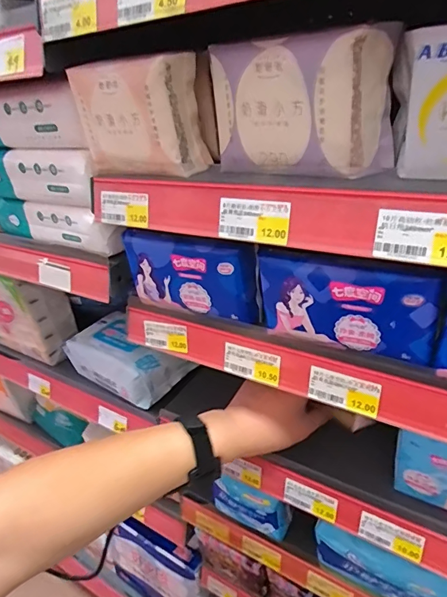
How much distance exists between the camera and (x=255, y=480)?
50.2 cm

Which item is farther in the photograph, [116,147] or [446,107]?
[116,147]

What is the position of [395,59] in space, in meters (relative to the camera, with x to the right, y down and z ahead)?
(0.111, -0.155, 0.273)

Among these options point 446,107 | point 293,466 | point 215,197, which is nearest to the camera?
point 446,107

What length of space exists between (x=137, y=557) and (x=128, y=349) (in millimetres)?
558

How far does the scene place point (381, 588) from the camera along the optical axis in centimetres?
48.0

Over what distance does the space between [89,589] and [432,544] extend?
0.922 metres

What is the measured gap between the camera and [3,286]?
0.676m

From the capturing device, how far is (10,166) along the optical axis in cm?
47.2

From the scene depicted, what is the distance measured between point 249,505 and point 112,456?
25.5 cm

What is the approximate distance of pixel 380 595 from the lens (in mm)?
494

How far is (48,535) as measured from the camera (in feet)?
1.063

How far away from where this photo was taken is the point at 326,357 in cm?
36.8

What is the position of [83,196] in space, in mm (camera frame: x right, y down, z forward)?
(-142, -104, 429)

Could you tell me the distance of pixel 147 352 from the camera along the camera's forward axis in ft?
1.974

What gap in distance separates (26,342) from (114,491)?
17.21 inches

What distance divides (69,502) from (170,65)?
348mm

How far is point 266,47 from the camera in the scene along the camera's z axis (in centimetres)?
28.3

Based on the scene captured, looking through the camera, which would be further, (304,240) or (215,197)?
(215,197)

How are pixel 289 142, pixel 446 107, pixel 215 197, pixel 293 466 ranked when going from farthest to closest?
pixel 293 466
pixel 215 197
pixel 289 142
pixel 446 107

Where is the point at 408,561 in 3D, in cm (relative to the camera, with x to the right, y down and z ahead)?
(18.7, 26.6, 42.7)

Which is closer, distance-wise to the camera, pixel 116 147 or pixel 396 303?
pixel 396 303

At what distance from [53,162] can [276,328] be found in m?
0.281
